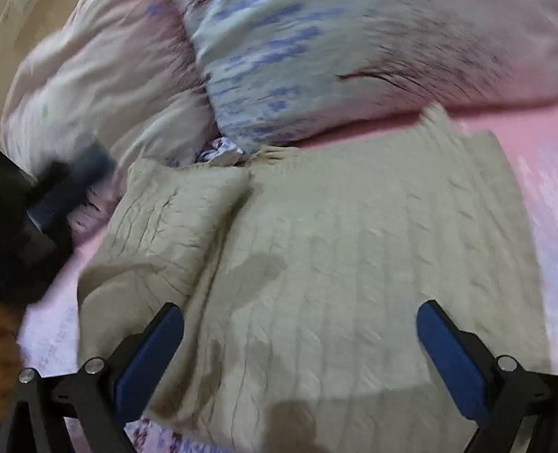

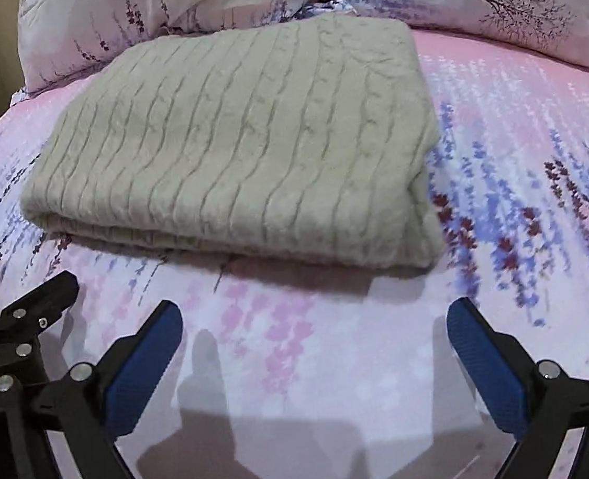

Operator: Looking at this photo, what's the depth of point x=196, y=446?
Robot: 4.0 in from the camera.
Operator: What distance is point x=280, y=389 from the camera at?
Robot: Close to 4.4 in.
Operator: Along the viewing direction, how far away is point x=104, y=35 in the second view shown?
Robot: Around 12.1 in.
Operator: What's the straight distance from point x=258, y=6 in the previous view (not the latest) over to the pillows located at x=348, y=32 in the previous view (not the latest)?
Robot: Approximately 3.0 in.
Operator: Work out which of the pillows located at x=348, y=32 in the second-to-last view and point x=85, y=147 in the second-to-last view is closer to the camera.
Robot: Should be the pillows located at x=348, y=32 in the second-to-last view.
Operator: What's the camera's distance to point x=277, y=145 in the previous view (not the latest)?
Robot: Close to 10.3 in.
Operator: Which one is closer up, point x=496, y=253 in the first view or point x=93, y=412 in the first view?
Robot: That's point x=93, y=412 in the first view.
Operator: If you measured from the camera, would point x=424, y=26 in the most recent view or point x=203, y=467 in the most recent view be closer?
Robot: Point x=203, y=467 in the most recent view is nearer.
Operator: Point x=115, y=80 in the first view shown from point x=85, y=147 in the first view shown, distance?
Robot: My estimate is 3.7 in.
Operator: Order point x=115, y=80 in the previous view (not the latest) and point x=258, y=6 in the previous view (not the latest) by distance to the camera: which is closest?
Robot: Point x=258, y=6 in the previous view (not the latest) sits closer.
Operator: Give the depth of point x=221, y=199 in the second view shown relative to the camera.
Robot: Point x=221, y=199 in the second view shown sits about 4.9 in away.
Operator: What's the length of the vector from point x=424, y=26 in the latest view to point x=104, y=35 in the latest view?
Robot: I'd say 15.8 in.
